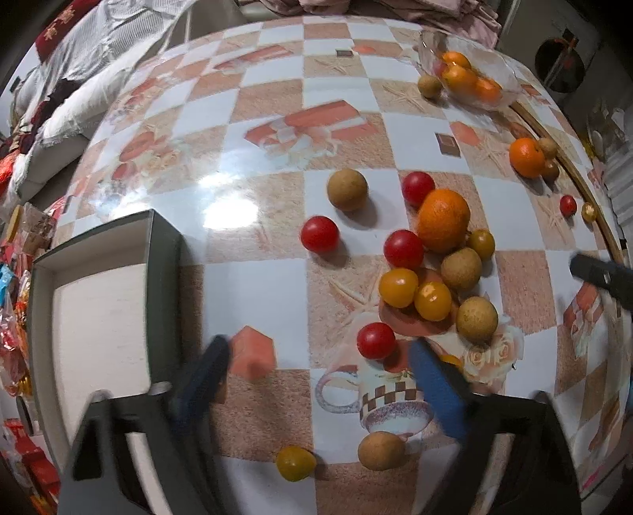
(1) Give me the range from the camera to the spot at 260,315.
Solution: approx. 13.7 cm
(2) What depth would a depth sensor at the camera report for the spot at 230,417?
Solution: approx. 12.2 cm
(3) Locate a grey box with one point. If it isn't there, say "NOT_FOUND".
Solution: 162,285
